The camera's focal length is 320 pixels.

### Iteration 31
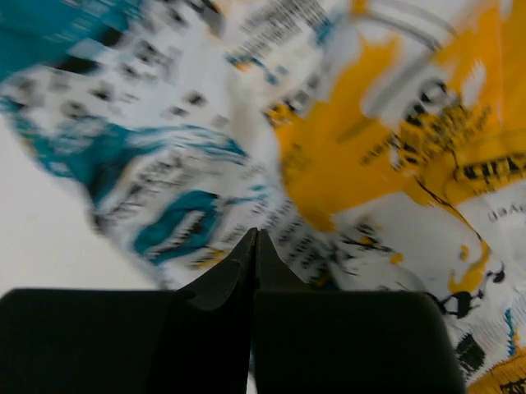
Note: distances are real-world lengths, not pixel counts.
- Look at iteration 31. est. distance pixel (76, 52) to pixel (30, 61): 0.023m
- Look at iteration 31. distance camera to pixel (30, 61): 0.155m

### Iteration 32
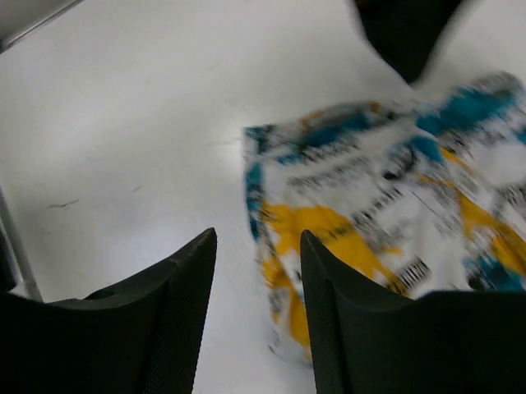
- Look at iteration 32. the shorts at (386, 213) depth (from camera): 0.316m
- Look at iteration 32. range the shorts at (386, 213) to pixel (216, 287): 0.197m
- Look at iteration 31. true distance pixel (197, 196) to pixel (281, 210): 0.045m
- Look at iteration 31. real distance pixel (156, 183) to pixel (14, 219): 0.104m
